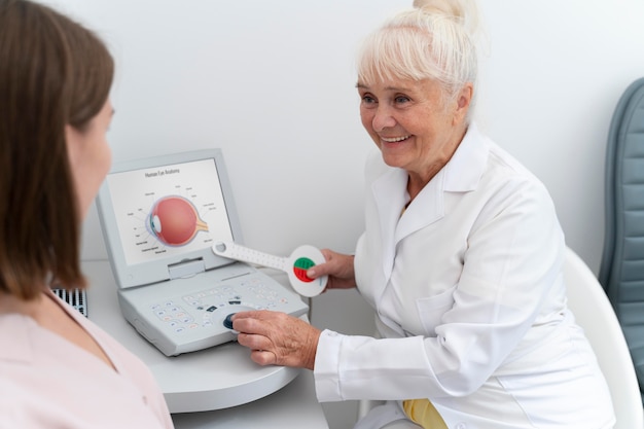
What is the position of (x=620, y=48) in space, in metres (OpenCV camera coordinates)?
(0.70, -0.39, 1.67)

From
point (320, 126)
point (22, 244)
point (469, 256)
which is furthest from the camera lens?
point (320, 126)

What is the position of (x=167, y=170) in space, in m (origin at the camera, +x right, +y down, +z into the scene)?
(-0.32, -0.09, 1.46)

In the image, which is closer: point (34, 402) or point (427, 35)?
point (34, 402)

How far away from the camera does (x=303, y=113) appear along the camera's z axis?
5.34 feet

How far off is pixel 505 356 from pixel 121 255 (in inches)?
29.3

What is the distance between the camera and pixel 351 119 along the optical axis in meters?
1.65

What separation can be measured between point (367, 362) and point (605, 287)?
0.77m

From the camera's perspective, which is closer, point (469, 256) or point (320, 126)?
point (469, 256)

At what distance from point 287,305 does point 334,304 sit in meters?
0.48

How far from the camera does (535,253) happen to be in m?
1.22

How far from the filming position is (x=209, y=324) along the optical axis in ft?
4.09

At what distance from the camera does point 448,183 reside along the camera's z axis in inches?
51.7

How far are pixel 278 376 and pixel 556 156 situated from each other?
940 mm

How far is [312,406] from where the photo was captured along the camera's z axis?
1240mm

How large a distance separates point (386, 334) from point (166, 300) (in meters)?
0.44

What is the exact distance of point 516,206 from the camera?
123 cm

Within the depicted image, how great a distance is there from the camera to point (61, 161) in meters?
0.67

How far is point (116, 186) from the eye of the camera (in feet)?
4.60

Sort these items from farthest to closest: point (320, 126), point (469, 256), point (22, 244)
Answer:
1. point (320, 126)
2. point (469, 256)
3. point (22, 244)

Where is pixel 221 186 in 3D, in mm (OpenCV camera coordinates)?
(-214, -59, 1514)

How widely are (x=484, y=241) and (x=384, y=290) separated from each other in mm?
240

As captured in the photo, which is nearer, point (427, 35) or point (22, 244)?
point (22, 244)
